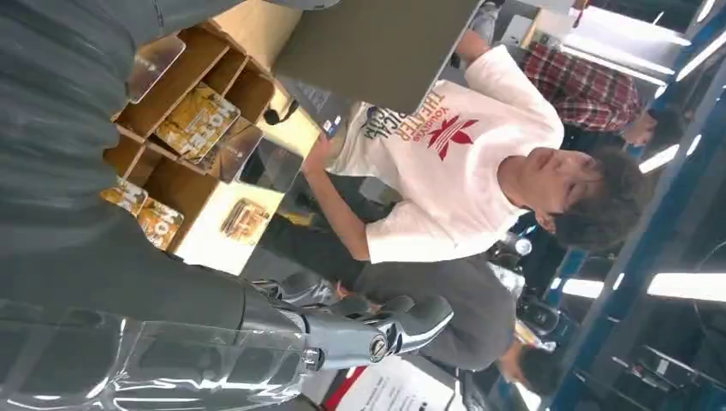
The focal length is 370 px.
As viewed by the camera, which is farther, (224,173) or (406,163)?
(406,163)

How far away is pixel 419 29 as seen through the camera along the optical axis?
14.76 inches

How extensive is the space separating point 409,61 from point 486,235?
61.0 centimetres

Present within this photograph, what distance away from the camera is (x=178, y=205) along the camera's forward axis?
312 mm

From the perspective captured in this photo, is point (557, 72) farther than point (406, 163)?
Yes

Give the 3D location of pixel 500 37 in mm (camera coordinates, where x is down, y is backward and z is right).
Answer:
(-1239, -2663, 990)

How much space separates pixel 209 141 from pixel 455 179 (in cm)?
69.6

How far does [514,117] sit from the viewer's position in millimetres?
899

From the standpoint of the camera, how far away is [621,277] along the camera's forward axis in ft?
12.212

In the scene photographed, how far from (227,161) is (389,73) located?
0.600ft

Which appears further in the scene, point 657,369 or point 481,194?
point 657,369

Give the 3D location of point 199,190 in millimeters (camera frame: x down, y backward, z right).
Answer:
(-15, -310, -138)

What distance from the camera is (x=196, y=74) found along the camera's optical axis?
11.02 inches

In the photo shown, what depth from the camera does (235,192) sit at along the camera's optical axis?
22.14 inches

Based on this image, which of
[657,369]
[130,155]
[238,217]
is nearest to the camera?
[130,155]

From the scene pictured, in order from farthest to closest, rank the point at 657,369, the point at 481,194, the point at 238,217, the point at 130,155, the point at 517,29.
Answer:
1. the point at 517,29
2. the point at 657,369
3. the point at 481,194
4. the point at 238,217
5. the point at 130,155

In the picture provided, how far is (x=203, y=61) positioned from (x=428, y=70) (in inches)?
7.80

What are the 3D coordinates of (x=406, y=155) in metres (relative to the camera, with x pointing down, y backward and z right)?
(-0.136, -0.956, 0.110)

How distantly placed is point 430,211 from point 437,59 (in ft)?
1.900

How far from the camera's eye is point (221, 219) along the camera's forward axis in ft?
1.857

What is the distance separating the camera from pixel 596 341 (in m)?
3.590

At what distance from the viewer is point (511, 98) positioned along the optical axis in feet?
3.061

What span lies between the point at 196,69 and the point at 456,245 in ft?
2.365
